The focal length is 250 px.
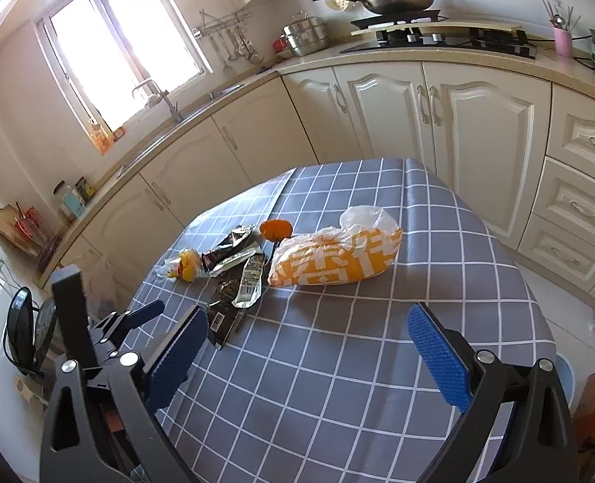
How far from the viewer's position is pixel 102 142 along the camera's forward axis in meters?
1.14

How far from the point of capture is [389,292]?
21.0cm

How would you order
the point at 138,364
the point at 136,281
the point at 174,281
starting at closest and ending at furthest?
the point at 138,364 → the point at 174,281 → the point at 136,281

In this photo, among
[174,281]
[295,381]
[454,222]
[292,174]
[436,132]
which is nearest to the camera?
[295,381]

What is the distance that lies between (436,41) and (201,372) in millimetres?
971

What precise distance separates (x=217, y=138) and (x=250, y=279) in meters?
1.02

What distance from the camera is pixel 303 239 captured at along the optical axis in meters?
0.24

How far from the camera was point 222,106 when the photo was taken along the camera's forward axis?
3.341 ft

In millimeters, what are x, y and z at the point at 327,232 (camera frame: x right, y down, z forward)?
(27, -8, 227)

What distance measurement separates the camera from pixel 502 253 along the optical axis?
0.18 meters

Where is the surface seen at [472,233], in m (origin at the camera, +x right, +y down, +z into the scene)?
(0.174, -0.007, 0.205)

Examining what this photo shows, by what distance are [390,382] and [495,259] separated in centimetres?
14.5

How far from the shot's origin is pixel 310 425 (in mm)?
159

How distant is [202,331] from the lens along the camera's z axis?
0.323 ft

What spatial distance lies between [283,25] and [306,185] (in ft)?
6.02

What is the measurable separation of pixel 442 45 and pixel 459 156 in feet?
1.25

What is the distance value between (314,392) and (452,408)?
0.11 m

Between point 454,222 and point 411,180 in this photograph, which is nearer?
point 454,222

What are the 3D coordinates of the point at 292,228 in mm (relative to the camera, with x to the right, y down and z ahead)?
(-6, -15, 298)

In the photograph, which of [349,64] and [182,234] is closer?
[182,234]

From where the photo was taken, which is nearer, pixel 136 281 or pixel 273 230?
pixel 273 230

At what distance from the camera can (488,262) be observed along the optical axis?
0.18m

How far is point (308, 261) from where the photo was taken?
0.714 feet
